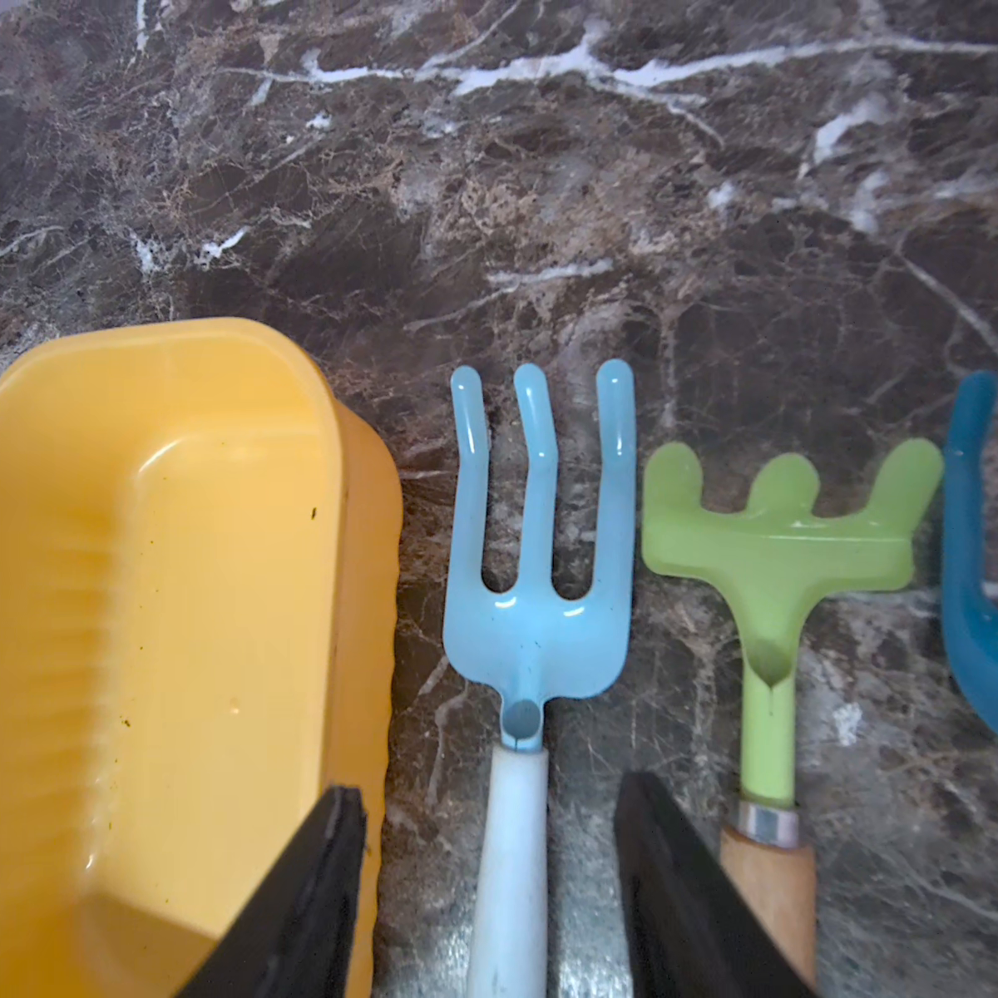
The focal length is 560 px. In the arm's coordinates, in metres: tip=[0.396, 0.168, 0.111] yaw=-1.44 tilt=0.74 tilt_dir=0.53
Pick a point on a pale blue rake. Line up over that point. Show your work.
Pale blue rake: at (534, 605)
Going straight down, the gripper lands at: (573, 725)
Gap right in the picture ≈ -0.010 m
Gap up in the picture ≈ 0.036 m
Picture right, in the arm's axes = (cos(yaw), sin(yaw)) = (cos(-1.44), sin(-1.44)) = (0.130, -0.991)
Picture up, in the arm's axes = (-sin(yaw), cos(yaw)) = (0.991, 0.130)
Move = gap right · picture right + gap up · picture up = -0.010 · (0.130, -0.991) + 0.036 · (0.991, 0.130) = (0.034, 0.015) m
New position = tip + move = (0.396, 0.168) + (0.034, 0.015) = (0.430, 0.183) m
Length of the move = √(0.034² + 0.015²) = 0.037 m
Lined up before moving (within 0.02 m)? 0.037 ≥ 0.02, so no
